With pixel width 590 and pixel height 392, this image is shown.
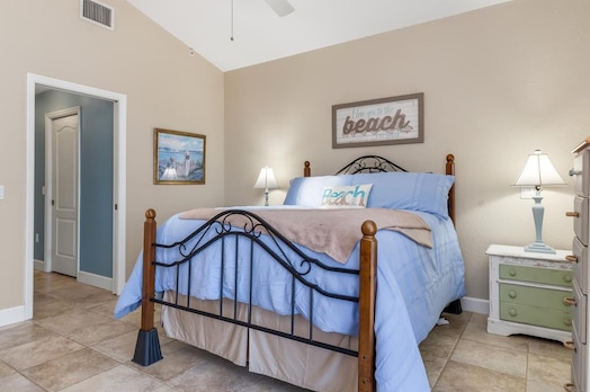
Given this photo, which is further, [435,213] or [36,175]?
[36,175]

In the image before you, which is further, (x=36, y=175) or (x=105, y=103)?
(x=36, y=175)

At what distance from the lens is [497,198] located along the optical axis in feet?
10.7

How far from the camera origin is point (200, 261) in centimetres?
212

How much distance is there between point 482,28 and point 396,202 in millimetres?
1696

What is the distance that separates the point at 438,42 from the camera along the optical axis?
11.5 feet

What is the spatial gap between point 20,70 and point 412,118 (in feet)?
11.3

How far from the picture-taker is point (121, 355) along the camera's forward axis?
238 cm

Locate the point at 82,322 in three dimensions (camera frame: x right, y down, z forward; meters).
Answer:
(-1.72, 1.03, 2.97)

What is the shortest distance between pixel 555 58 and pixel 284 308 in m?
2.93

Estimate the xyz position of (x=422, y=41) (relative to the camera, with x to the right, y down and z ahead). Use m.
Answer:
(1.20, -1.46, 3.57)

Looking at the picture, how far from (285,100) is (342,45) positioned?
0.90m

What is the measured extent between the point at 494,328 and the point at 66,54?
422 centimetres

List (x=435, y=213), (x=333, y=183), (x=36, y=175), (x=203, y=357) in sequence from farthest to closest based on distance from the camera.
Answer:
1. (x=36, y=175)
2. (x=333, y=183)
3. (x=435, y=213)
4. (x=203, y=357)

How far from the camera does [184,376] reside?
2119 mm

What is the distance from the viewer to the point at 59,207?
4.76 m

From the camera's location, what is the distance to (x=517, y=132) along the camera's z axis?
10.4 feet

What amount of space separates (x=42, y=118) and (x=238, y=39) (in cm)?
300

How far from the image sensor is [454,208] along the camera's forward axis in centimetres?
343

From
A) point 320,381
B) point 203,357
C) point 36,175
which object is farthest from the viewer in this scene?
point 36,175

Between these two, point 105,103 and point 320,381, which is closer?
point 320,381

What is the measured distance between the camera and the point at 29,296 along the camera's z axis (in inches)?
120

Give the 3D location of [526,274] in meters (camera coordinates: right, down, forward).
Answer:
(1.64, 0.56, 2.74)
